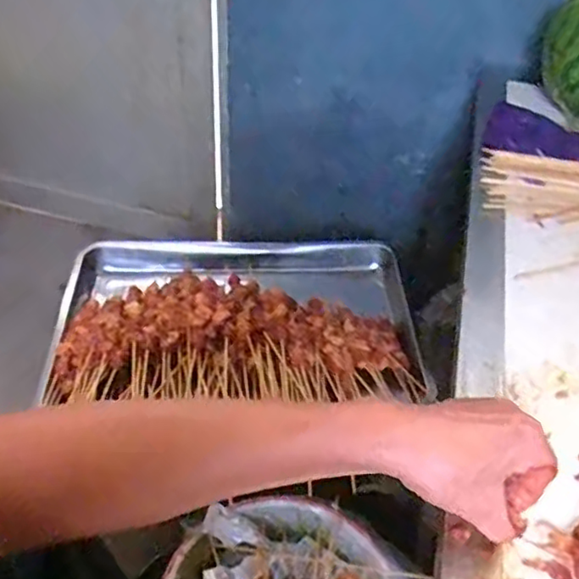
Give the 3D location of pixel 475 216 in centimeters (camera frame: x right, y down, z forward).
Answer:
(19.5, -7.5, 67.4)

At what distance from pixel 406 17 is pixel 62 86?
31.19 inches

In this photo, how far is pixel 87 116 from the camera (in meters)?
1.426

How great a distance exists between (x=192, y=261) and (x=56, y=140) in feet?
2.273

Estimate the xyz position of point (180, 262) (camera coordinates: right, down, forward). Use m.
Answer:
(-0.163, -0.039, 0.934)

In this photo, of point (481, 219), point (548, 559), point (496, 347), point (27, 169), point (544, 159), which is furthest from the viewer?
point (27, 169)

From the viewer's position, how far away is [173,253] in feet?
3.074

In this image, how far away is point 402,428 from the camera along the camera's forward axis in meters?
0.346

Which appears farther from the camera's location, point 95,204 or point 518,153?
point 95,204

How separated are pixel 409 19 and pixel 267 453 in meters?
0.856

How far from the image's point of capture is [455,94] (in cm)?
102.5

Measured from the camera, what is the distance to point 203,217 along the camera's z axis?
1.477 m

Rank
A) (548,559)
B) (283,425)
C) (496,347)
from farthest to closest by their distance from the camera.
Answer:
(496,347), (548,559), (283,425)

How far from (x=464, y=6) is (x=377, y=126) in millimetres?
219

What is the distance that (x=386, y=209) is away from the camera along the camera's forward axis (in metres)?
1.133

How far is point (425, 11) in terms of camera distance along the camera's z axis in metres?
0.990

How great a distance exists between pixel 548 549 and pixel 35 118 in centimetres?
137.0

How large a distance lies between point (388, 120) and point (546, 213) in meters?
0.467

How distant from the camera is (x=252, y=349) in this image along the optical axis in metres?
0.743

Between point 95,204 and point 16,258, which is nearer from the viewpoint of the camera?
point 16,258

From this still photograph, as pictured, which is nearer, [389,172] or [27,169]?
[389,172]

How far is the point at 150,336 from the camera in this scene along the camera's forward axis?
0.739 metres

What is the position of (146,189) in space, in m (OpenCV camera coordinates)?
(-0.335, -0.230, 1.480)
